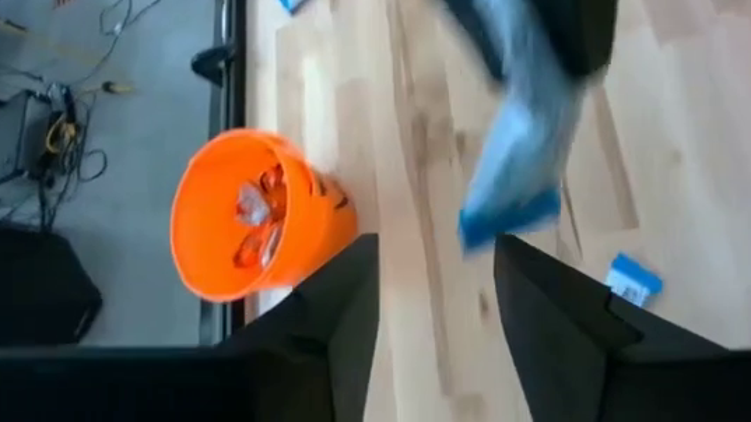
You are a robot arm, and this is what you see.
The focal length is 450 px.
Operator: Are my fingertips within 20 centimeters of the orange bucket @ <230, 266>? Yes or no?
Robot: No
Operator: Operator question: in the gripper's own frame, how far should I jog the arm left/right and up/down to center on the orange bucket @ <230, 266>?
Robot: Left 16.8 centimeters, down 17.0 centimeters
